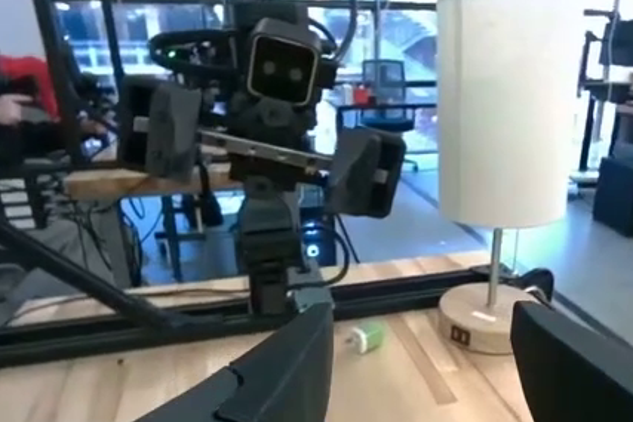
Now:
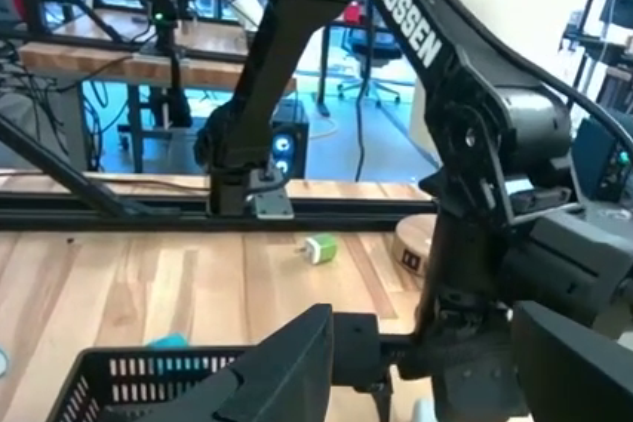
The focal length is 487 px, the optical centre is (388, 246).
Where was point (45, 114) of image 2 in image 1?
[89, 235]
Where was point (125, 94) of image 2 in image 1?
[159, 203]
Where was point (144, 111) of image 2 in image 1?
[178, 216]
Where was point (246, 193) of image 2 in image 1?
[286, 289]
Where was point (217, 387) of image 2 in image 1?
on the gripper
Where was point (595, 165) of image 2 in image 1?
[624, 201]
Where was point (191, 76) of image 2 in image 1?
[219, 179]
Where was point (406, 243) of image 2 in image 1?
[452, 318]
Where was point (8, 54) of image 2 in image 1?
[53, 185]
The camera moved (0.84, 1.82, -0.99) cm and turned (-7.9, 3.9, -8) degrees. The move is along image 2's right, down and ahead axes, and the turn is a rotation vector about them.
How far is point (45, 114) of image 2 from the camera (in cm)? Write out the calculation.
In image 1: (89, 235)
Lens distortion: small
With the camera's turn undone = (89, 235) rotated by (7.9, -3.9, 8) degrees = (45, 118)
Shift in y = 118 − 114 = 4 px, too small to triangulate
Depth ≈ 156.2 cm
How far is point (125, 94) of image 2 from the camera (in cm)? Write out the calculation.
In image 1: (159, 203)
Lens distortion: small
With the camera's turn undone = (159, 203) rotated by (7.9, -3.9, 8) degrees = (124, 95)
Shift in x = 124 − 125 = -1 px, too small to triangulate
Depth ≈ 247.7 cm
